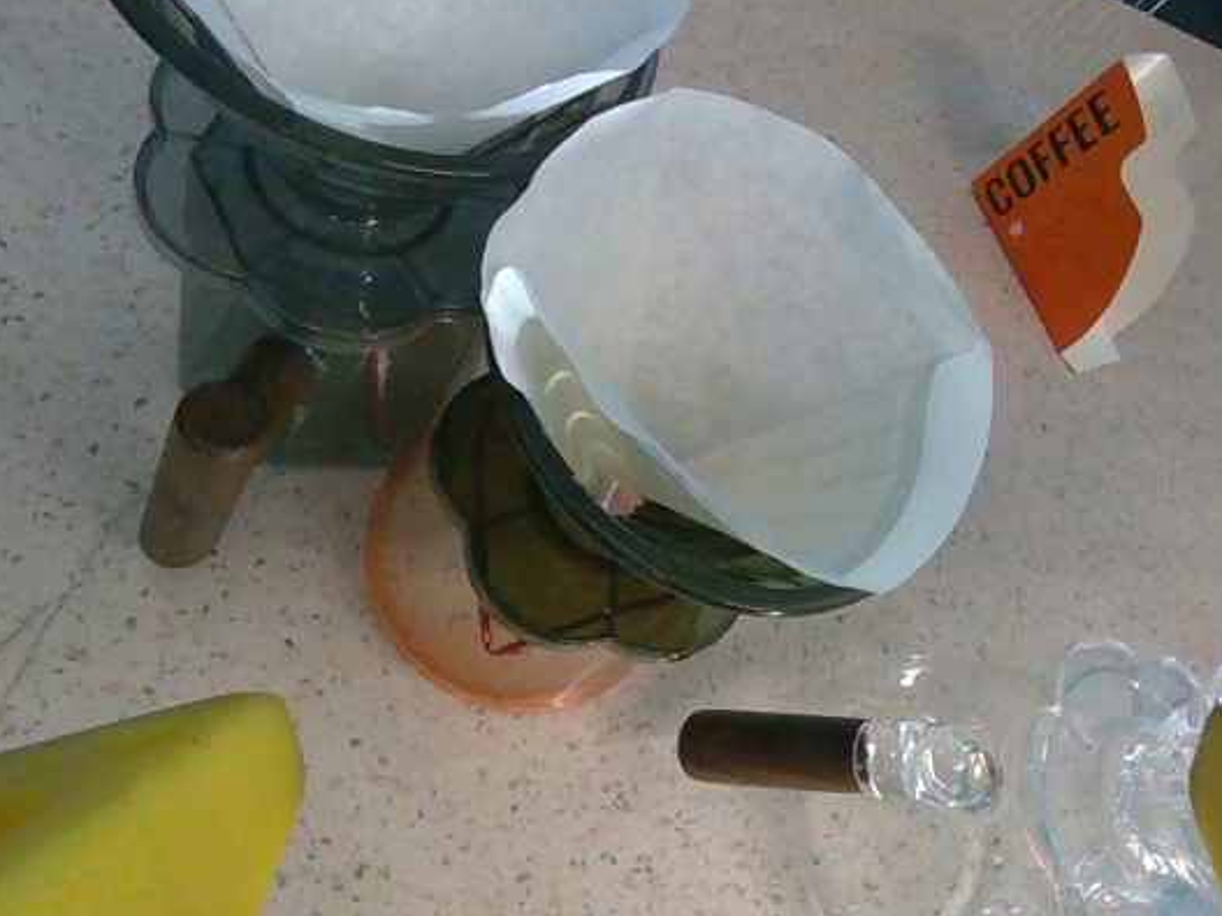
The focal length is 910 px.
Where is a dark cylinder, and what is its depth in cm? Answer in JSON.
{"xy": [726, 745], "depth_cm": 26.8}
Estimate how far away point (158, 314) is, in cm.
28.8
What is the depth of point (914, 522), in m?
0.17
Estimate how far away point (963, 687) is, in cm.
38.5
